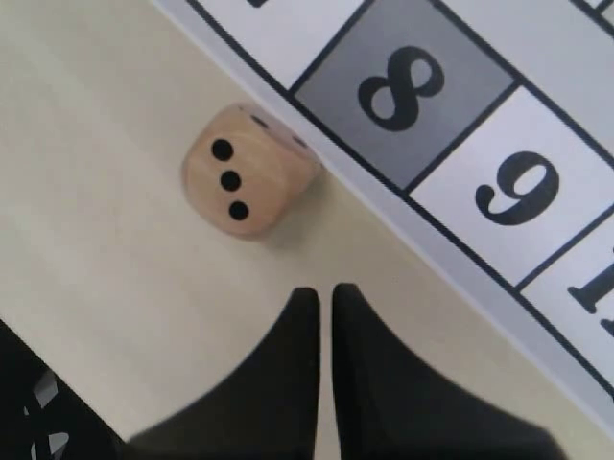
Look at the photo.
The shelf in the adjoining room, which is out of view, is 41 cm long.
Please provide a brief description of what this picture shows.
The picture shows a wooden die with black pips on a pale surface beside a board printed with large black numbers, with dark gripper fingers visible at the lower edge.
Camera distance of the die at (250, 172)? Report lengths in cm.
12.1
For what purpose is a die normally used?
A die is normally rolled to produce a random number, typically in games.
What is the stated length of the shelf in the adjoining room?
The shelf in the adjoining room is stated to be 41 cm long.
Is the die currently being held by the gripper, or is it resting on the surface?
The die is resting on the surface.
